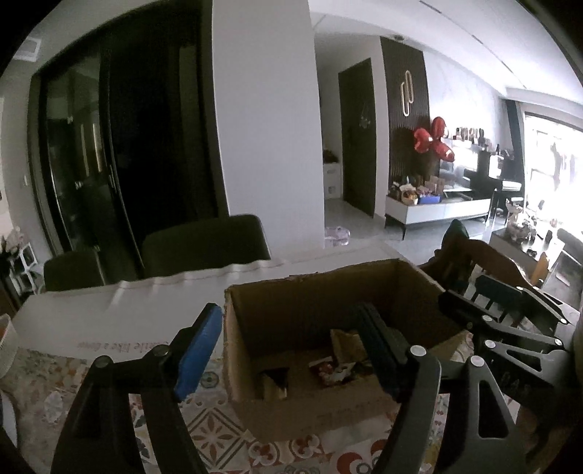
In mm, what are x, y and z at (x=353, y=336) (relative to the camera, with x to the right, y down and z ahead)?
(91, 125, 290)

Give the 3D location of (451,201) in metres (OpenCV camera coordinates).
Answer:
(1.972, -0.567, 2.151)

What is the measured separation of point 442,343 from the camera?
0.146m

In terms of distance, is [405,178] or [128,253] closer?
[128,253]

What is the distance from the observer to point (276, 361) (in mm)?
299

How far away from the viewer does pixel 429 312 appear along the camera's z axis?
223 mm

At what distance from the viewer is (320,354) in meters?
0.307

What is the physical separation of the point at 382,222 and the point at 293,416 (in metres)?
2.723

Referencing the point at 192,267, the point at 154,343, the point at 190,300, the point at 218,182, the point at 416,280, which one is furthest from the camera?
the point at 218,182

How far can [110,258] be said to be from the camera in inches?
51.12

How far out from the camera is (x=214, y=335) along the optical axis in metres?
0.101

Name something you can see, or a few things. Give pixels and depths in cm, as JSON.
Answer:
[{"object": "patterned tablecloth", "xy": [226, 434], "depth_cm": 20.7}, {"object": "open cardboard box", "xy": [291, 412], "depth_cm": 14.3}]

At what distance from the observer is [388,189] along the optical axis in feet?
7.632

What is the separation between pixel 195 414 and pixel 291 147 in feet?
4.185

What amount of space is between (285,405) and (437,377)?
118 millimetres

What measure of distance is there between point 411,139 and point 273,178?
189.9 centimetres

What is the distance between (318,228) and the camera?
1486mm

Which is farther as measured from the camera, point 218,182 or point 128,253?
point 128,253
